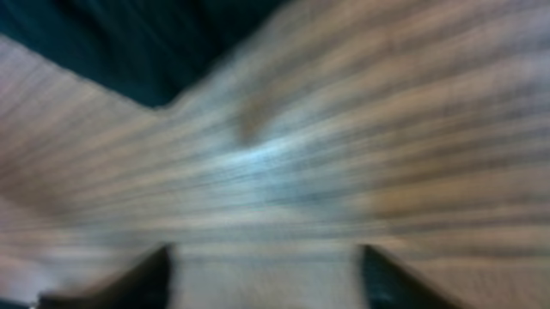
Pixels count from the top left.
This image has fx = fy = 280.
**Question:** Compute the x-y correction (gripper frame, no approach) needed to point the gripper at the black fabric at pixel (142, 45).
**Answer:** 39 mm left; 66 mm up

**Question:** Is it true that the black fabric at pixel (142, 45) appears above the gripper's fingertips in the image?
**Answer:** yes

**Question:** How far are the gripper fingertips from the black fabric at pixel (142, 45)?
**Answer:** 79 mm

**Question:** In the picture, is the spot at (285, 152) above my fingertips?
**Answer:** yes

